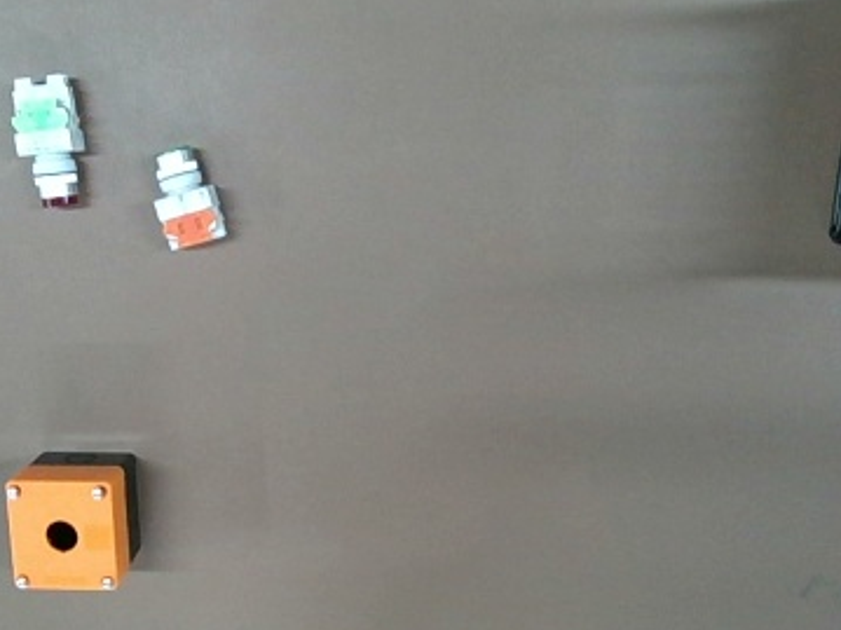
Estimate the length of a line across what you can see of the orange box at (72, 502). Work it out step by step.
Actual size ≈ 9.4 cm
Opposite edges: (72, 453), (72, 589)
Size in pixels = 589 − 453 = 136 px
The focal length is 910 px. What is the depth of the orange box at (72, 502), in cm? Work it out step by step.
Depth = focal length × actual size / size in pixels = 910 × 9.4 / 136 = 62.9 cm
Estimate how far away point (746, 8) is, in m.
0.566
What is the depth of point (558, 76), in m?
0.582
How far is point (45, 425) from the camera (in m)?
0.653
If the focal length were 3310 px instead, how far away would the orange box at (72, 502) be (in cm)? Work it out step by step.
Depth = focal length × actual size / size in pixels = 3310 × 9.4 / 136 = 228.8 cm
